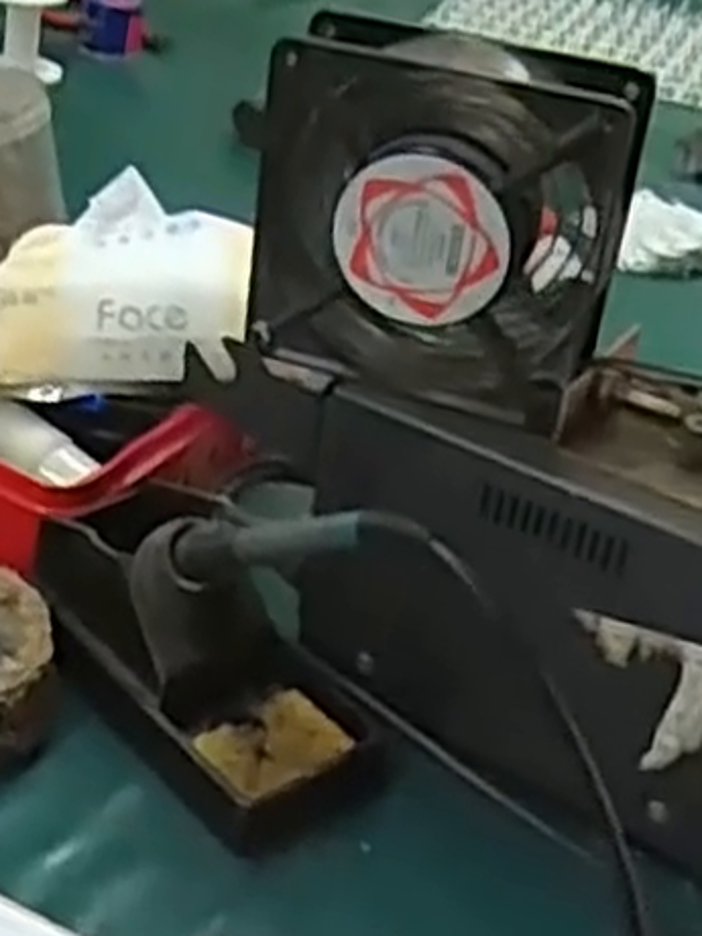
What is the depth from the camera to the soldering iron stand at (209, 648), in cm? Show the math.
Edge pixels: (90, 515), (306, 829)
Actual size across the line of sight ≈ 14.6 cm
Apparent size = sqrt((306 - 90)^2 + (829 - 515)^2) = 381 px
Focal length ≈ 1520 px
Distance from the camera = focal length * actual size / apparent size = 1520 * 14.6 / 381 = 58.2 cm
